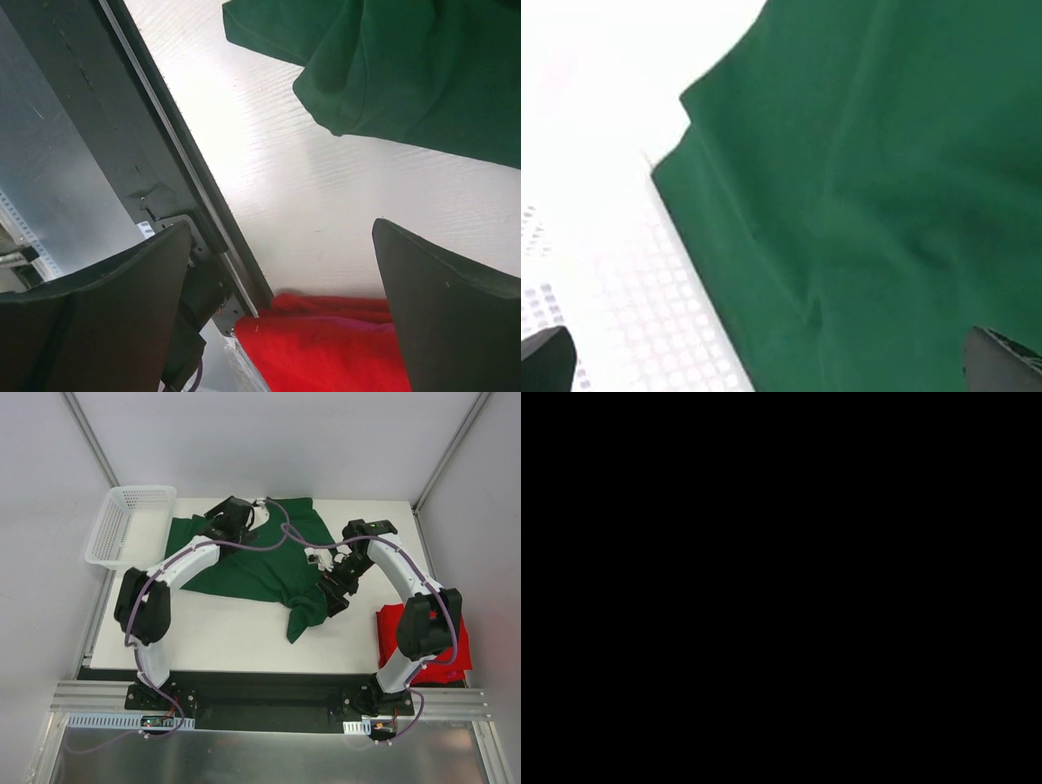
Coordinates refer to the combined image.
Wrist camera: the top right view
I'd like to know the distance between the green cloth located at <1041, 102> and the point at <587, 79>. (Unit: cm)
around 35.5 cm

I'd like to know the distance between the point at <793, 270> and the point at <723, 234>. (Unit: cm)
around 6.4 cm

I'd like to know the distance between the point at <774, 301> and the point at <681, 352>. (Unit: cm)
around 6.1 cm

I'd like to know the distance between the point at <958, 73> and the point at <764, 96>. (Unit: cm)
around 11.6 cm

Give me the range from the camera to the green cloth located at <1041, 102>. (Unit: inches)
around 10.0 in

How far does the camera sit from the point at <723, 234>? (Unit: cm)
around 40.7 cm

